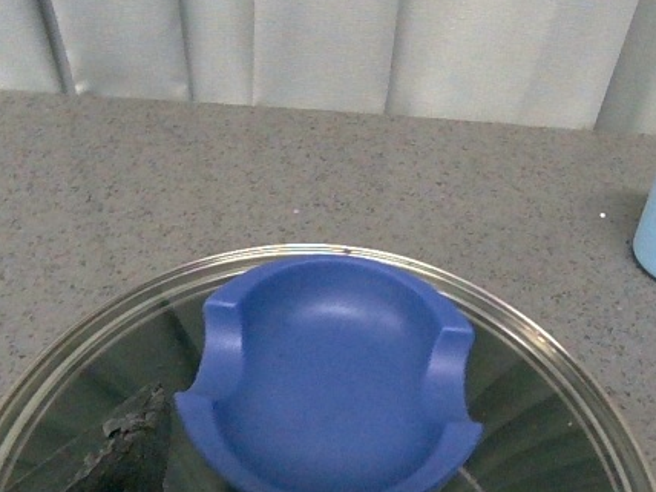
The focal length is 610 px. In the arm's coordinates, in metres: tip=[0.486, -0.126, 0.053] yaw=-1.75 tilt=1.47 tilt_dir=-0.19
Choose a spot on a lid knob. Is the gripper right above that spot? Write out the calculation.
Lid knob: at (327, 388)
Spot straight below the gripper: (415, 454)
Gap right in the picture ≈ -0.016 m
Gap up in the picture ≈ 0.016 m
Picture right, in the arm's axes = (cos(yaw), sin(yaw)) = (cos(-1.75), sin(-1.75)) = (-0.178, -0.984)
Picture up, in the arm's axes = (-sin(yaw), cos(yaw)) = (0.984, -0.178)
Move = gap right * picture right + gap up * picture up = -0.016 * (-0.178, -0.984) + 0.016 * (0.984, -0.178) = (0.019, 0.013) m
Target = tip + move = (0.486, -0.126) + (0.019, 0.013) = (0.505, -0.113) m
Distance to move = sqrt(0.019^2 + 0.013^2) = 0.023 m
Lined up (within 0.02 m)? 0.023 >= 0.02, so no
